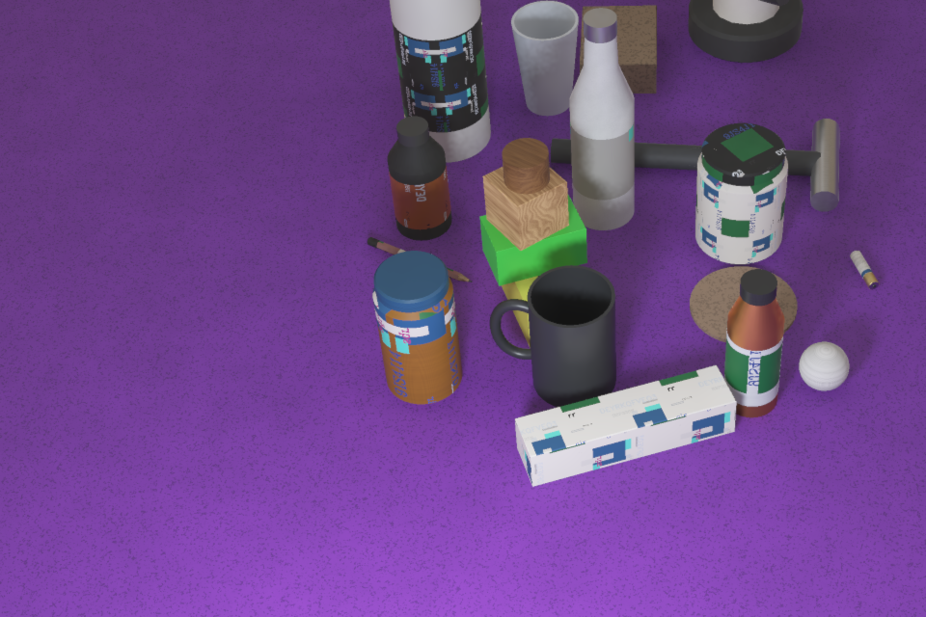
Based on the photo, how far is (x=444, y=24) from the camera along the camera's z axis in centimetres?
158.3

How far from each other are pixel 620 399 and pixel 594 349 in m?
0.048

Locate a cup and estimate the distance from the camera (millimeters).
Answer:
[546,54], 1678 millimeters

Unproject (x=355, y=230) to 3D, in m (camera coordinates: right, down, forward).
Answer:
(-0.107, -0.077, 1.643)

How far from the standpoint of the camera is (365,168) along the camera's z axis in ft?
5.607

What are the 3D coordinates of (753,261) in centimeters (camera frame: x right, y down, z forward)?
(27.4, -4.4, 156.1)

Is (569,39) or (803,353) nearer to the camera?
(803,353)

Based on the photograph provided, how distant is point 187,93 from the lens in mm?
1819

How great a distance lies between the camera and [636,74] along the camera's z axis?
1742mm

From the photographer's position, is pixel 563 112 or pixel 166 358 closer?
pixel 166 358

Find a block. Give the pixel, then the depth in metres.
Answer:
[526,209], 1.437 metres

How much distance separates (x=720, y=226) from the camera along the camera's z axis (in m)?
1.536

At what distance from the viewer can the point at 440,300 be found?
4.577ft

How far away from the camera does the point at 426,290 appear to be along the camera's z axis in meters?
1.388

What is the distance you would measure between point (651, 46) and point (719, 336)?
1.292ft

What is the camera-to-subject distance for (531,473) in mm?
1393

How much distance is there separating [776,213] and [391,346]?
0.388 m

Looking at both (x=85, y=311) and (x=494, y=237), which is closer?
(x=494, y=237)

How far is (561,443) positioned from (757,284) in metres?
0.208
